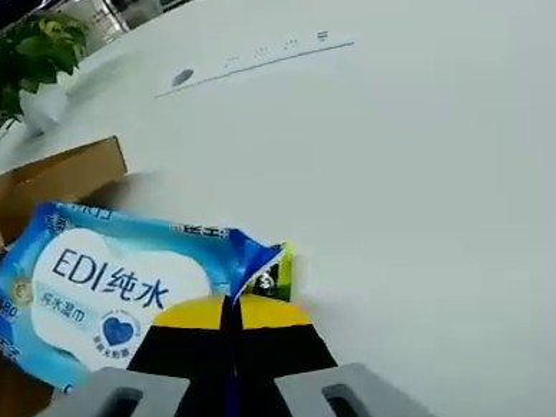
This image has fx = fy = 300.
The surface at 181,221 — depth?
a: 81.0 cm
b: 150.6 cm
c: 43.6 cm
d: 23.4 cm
d
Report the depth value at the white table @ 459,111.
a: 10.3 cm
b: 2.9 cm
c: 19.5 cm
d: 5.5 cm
c
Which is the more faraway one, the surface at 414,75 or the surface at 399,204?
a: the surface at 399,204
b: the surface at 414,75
b
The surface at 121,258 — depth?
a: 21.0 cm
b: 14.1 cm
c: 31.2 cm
b
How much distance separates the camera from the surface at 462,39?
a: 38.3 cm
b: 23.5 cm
b
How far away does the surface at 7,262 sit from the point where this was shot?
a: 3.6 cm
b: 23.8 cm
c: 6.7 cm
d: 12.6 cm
d
